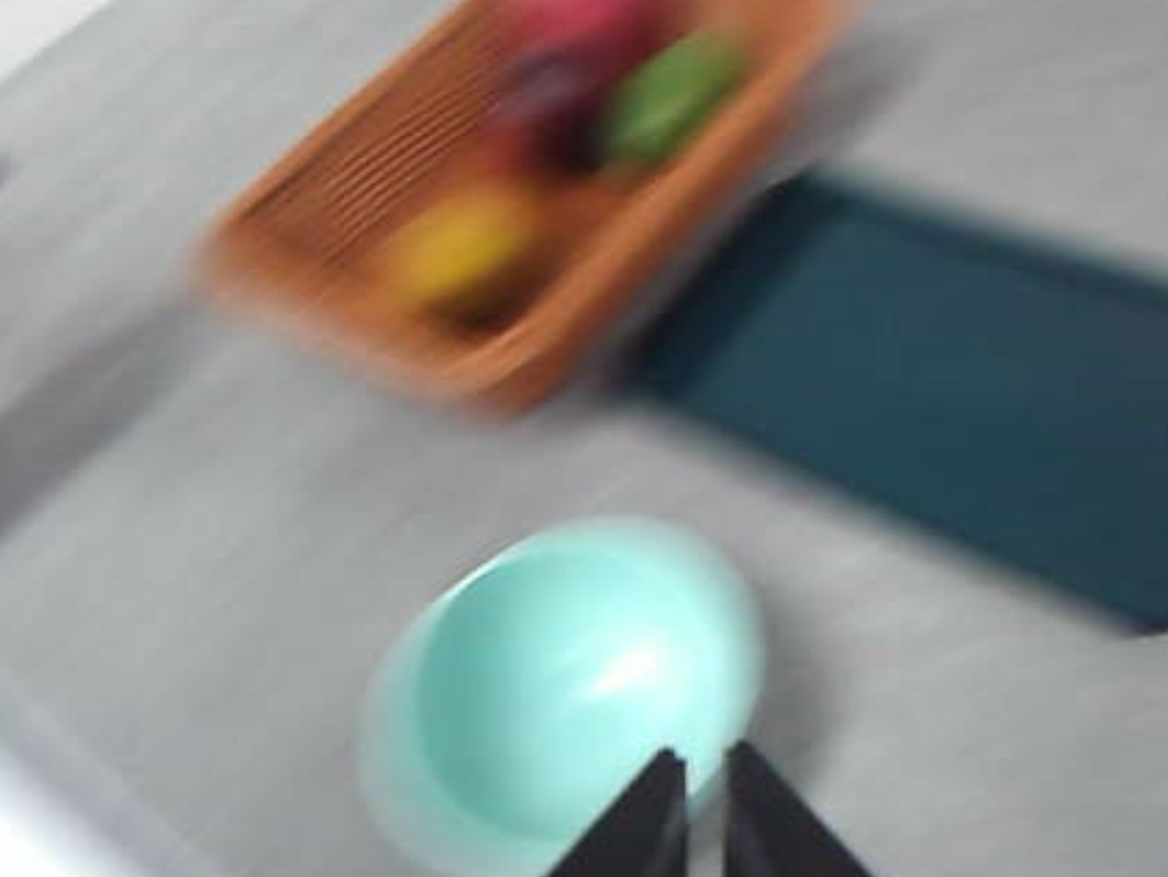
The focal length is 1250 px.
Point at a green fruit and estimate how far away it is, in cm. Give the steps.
Position in the image: (661, 104)
Edge pixels: (607, 158), (725, 40)
Size in pixels = sqrt((725 - 607)^2 + (158 - 40)^2) = 167 px
Physical size ≈ 7.9 cm
Depth = focal length * physical size / size in pixels = 1250 * 7.9 / 167 = 59.1 cm
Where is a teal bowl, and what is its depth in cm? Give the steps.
Position in the image: (600, 645)
Edge pixels: (363, 792), (750, 598)
Size in pixels = sqrt((750 - 363)^2 + (792 - 598)^2) = 433 px
Physical size ≈ 16.1 cm
Depth = focal length * physical size / size in pixels = 1250 * 16.1 / 433 = 46.5 cm
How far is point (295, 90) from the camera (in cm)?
73.7
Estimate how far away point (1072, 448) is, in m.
0.49
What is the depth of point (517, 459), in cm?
54.3
